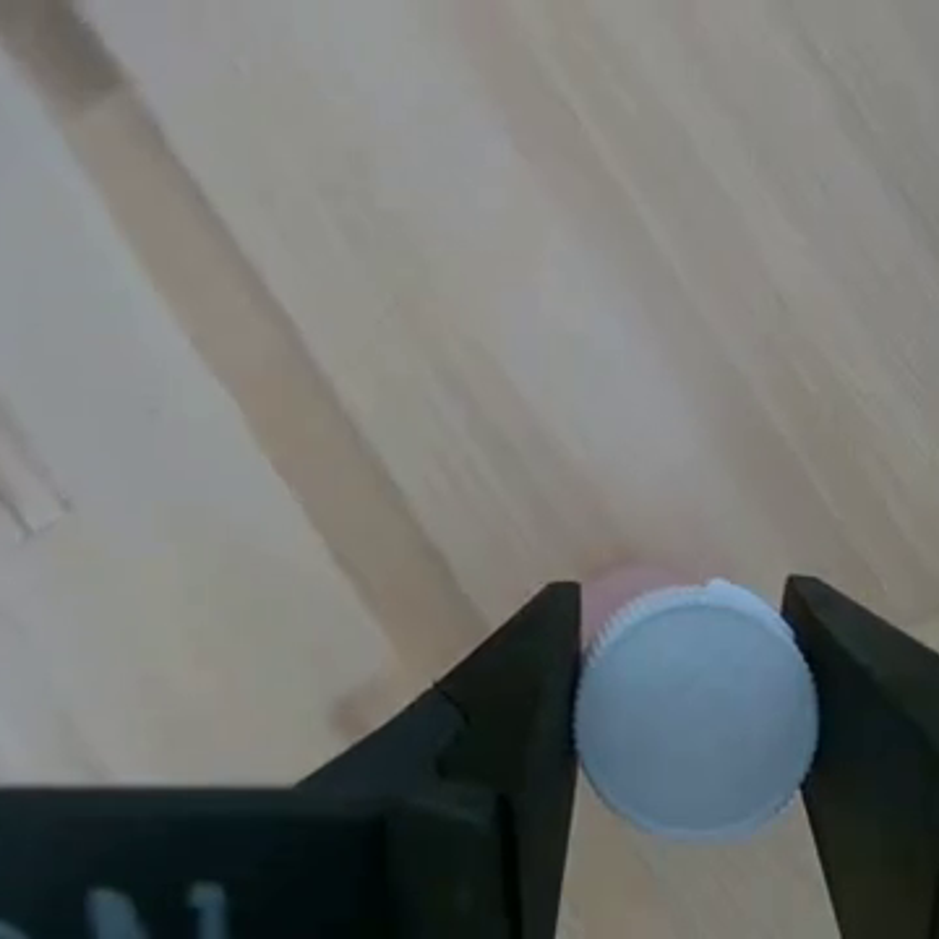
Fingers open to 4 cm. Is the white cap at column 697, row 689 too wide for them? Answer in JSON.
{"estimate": false}
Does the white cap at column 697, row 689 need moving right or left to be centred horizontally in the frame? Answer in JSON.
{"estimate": "left"}
